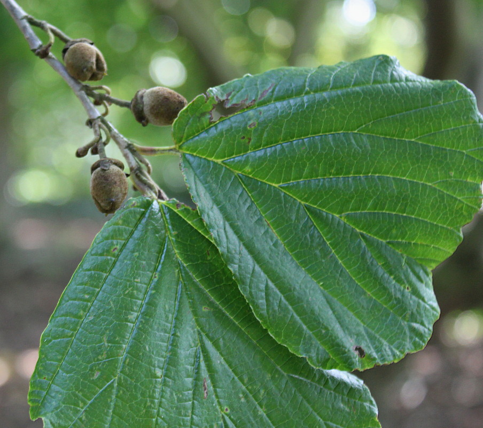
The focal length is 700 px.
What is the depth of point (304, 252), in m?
0.17
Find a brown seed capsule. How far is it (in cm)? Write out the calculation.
Position in the image: (157, 106)
Endpoints: (131, 108), (186, 102)
Size in pixels = √((186 - 131)² + (108 - 102)²) = 55 px
Real size ≈ 1.4 cm
Distance = focal length · real size / size in pixels = 700 · 1.4 / 55 = 17.8 cm
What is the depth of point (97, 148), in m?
0.17
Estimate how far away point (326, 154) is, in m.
0.17
